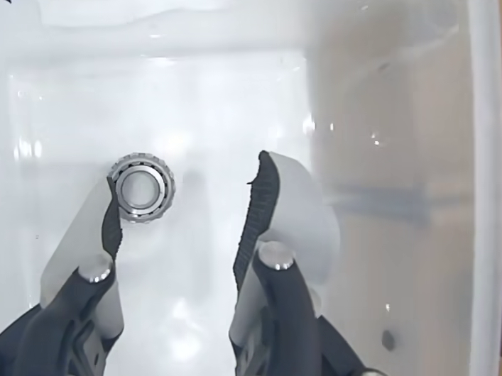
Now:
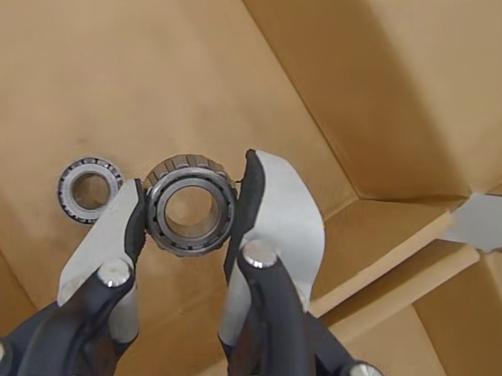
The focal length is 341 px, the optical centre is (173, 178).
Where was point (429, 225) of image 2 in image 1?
out of view
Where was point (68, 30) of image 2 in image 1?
out of view
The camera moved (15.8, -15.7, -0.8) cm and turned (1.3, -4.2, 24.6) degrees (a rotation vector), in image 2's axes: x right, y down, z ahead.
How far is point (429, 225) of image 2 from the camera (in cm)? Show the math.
Match in image 1: out of view, so can't triangulate
Estimated depth: about 13.7 cm
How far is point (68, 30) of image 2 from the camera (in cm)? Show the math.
Match in image 1: out of view, so can't triangulate
Estimated depth: about 19.4 cm
